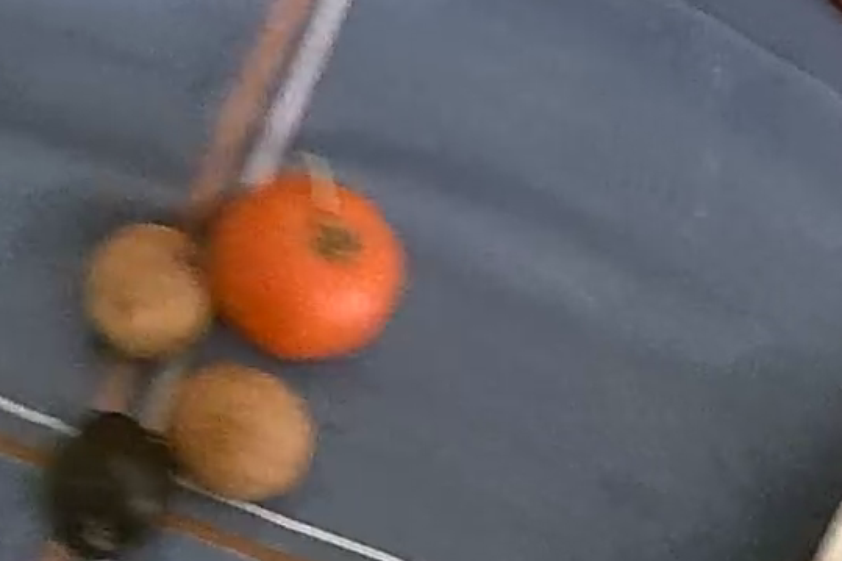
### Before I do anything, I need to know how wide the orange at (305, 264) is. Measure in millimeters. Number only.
38

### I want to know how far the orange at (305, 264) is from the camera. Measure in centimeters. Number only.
17.5

